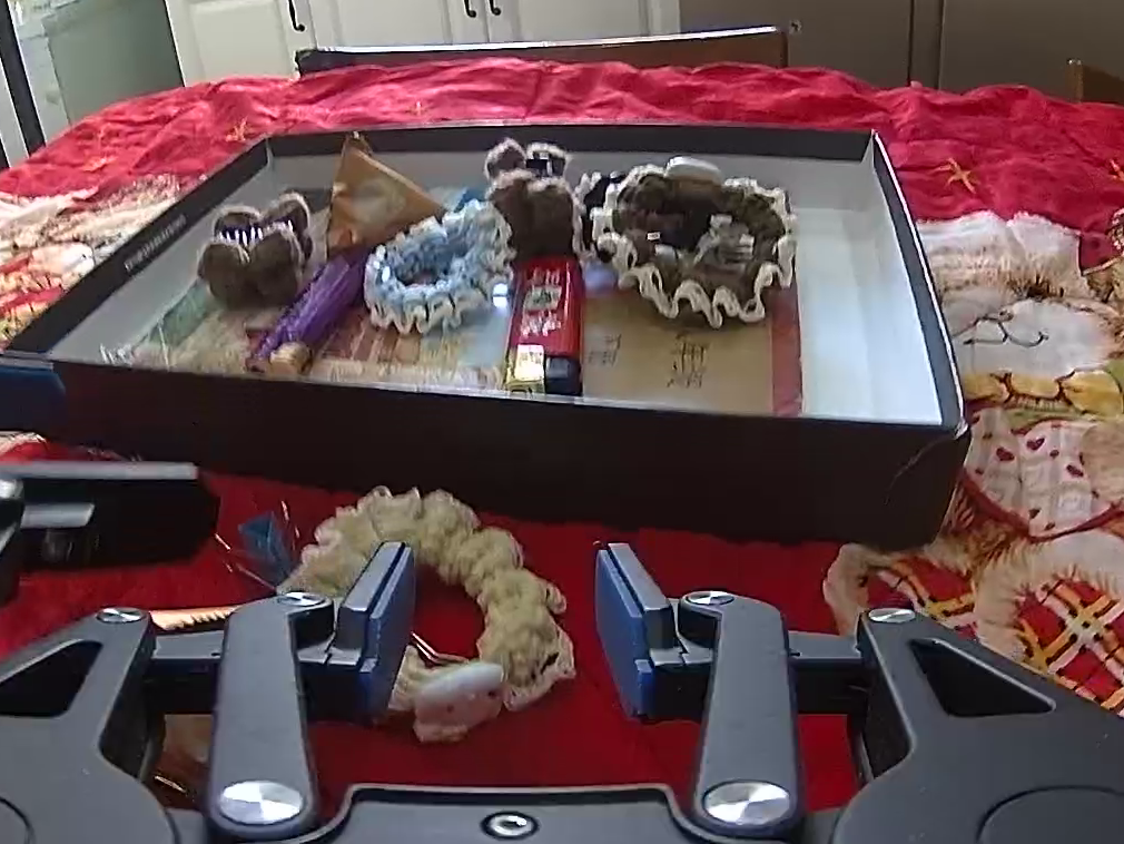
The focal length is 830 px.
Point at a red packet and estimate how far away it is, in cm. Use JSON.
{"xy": [546, 325], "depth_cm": 28.0}
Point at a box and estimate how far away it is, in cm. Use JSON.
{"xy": [875, 455], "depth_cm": 18.7}
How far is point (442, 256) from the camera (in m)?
0.336
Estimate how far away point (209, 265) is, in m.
0.324
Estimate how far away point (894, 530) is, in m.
0.199
